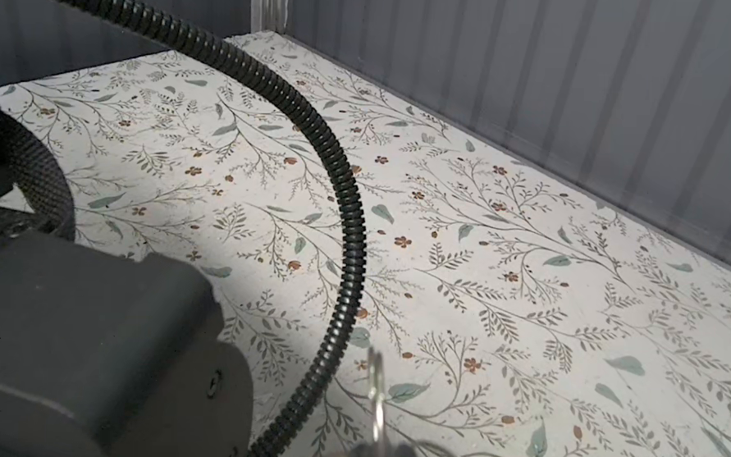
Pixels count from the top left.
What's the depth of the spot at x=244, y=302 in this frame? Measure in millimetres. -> I'd say 467 mm.
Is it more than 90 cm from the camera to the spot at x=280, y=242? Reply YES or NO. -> NO
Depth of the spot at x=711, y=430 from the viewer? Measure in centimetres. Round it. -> Close to 42 cm.
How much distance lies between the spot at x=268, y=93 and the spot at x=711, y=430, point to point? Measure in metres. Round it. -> My estimate is 0.43 m.
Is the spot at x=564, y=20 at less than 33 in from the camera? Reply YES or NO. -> YES
